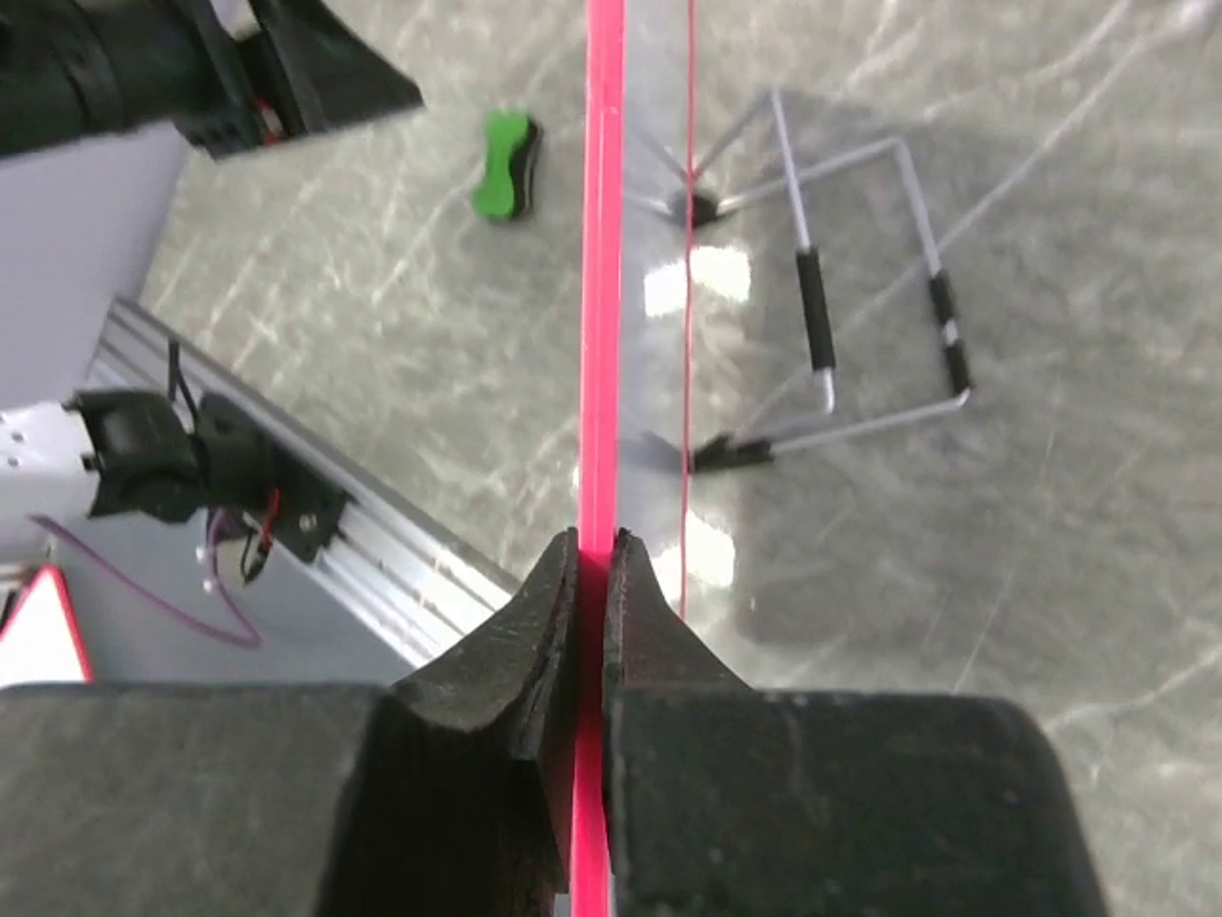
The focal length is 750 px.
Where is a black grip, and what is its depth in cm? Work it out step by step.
Position in the image: (808, 258)
Edge pixels: (806, 250), (824, 369)
Apparent span = √((824 − 806)² + (369 − 250)²) = 120 px
Physical span ≈ 6.9 cm
Depth = focal length × physical span ÷ apparent span = 750 × 6.9 ÷ 120 = 43.1 cm
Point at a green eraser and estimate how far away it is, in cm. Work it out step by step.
Position in the image: (503, 195)
Edge pixels: (499, 220), (516, 111)
Apparent span = √((516 − 499)² + (220 − 111)²) = 110 px
Physical span ≈ 7.6 cm
Depth = focal length × physical span ÷ apparent span = 750 × 7.6 ÷ 110 = 51.8 cm
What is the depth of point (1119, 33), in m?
0.363
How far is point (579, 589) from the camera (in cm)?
11.7
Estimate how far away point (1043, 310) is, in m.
0.371
